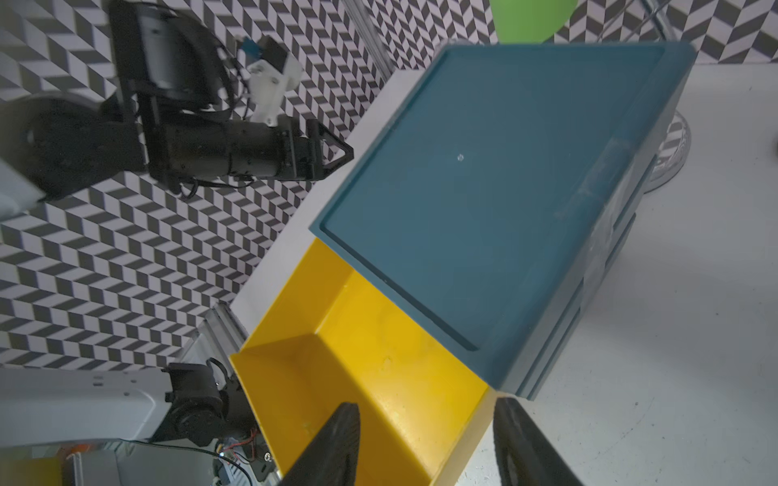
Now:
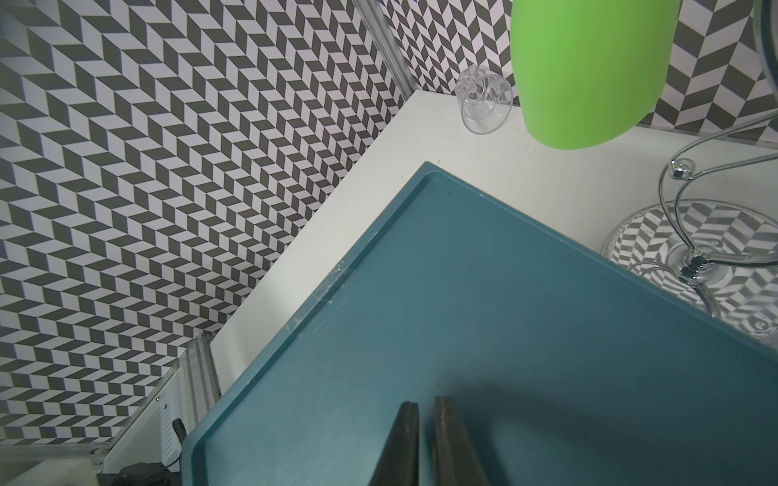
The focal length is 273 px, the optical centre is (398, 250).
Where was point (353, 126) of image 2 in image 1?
[342, 105]
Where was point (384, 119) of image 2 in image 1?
[368, 99]
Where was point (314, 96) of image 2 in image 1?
[309, 77]
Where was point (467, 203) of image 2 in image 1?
[467, 56]
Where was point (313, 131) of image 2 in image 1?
[309, 109]
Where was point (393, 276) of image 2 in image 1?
[429, 100]
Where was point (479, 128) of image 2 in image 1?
hidden
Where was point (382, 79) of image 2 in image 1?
[364, 63]
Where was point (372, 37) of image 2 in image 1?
[355, 25]
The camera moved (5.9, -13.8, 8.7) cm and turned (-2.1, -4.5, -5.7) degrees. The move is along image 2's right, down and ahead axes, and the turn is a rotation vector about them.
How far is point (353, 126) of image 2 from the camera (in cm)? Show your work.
Match in image 1: (342, 105)
Lens distortion: small, but non-square pixels can throw off triangulation
Depth: about 71.4 cm
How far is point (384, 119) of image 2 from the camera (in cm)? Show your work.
Match in image 1: (368, 99)
Lens distortion: small, but non-square pixels can throw off triangulation
Depth: about 76.3 cm
